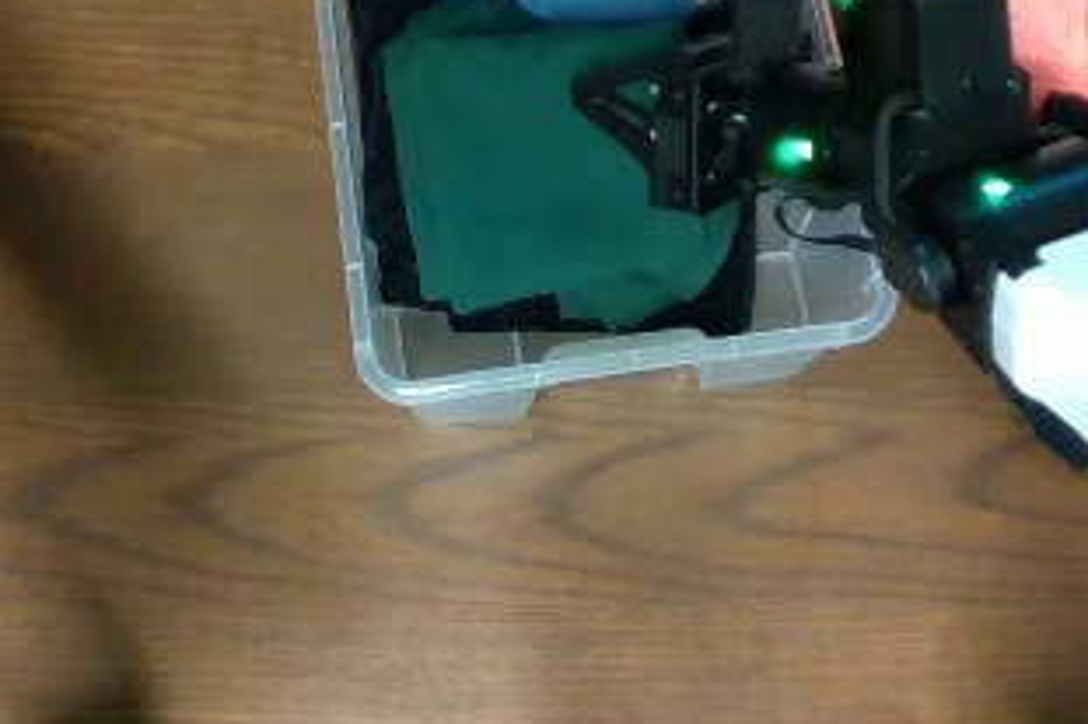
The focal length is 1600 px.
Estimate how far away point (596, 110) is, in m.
0.772
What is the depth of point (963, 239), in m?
0.575
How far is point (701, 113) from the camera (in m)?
0.686
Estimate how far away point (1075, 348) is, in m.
0.538
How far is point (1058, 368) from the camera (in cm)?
55.2
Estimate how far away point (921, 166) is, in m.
0.621
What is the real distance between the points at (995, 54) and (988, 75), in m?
0.009
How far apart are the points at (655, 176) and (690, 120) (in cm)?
3.7
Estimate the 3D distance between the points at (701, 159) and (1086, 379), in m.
0.207
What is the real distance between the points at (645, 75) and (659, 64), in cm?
1.4
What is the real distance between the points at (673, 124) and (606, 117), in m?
0.053
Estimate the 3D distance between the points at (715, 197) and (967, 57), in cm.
14.3
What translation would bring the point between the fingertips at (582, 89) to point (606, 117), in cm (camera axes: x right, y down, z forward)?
1.1, 1.5, -1.6
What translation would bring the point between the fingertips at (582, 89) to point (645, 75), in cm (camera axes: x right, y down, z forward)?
2.6, -0.2, -4.9
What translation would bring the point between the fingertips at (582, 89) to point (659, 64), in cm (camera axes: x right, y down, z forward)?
3.1, -0.5, -6.1
